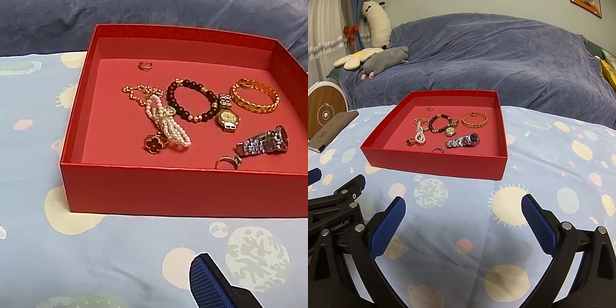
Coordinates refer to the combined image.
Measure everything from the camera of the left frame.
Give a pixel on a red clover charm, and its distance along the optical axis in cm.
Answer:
(153, 144), 25.2 cm

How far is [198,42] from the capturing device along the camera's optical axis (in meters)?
0.361

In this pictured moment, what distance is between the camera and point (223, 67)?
377mm

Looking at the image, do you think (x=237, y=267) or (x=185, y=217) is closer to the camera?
(x=237, y=267)

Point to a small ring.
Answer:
(145, 65)

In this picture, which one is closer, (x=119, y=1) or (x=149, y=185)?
(x=149, y=185)

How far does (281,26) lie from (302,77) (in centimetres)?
55.3

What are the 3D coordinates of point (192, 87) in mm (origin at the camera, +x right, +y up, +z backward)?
(46, 75, -332)

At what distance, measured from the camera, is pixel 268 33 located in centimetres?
74.9

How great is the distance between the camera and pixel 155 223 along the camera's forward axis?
0.205 m

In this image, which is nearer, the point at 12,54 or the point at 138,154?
the point at 138,154

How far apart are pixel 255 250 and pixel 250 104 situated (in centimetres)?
16.8

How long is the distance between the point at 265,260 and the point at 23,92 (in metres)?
0.293

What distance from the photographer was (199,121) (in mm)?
290

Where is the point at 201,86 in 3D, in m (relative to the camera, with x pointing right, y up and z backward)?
(0.056, 0.075, -0.329)

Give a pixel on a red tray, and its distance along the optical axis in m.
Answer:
(214, 193), 0.193 m

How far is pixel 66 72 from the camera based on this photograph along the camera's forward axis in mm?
344

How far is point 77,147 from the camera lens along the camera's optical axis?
0.221 metres

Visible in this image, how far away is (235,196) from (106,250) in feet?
0.305

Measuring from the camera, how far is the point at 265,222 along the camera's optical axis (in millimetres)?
214

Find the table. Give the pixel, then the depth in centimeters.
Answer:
[7,242], 18.0 centimeters
